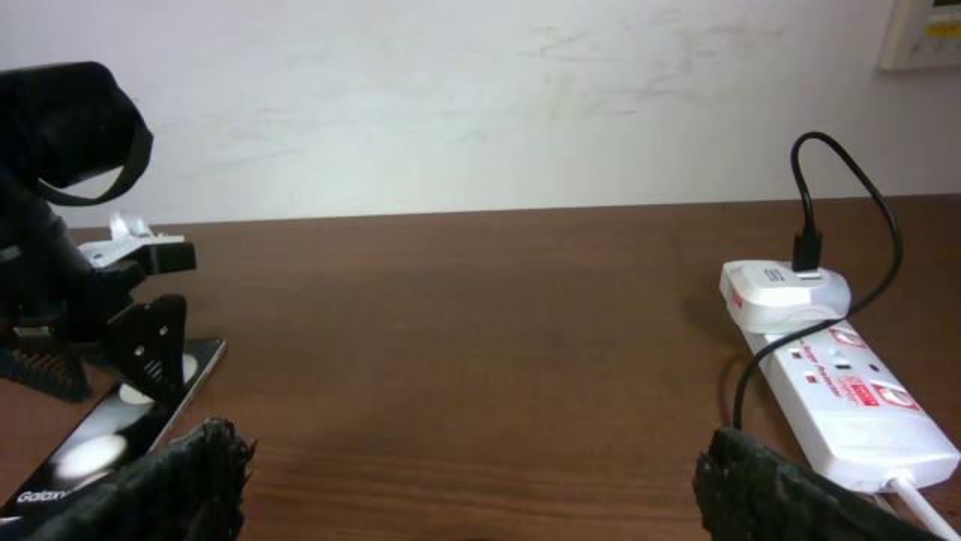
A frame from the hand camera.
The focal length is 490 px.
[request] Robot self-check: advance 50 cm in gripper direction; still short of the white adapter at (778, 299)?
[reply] No.
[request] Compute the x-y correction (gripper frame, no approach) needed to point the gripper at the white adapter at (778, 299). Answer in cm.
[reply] 19.7 to the right, 7.9 down
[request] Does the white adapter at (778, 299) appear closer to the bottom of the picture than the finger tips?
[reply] No.
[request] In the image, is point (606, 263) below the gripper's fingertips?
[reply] No.
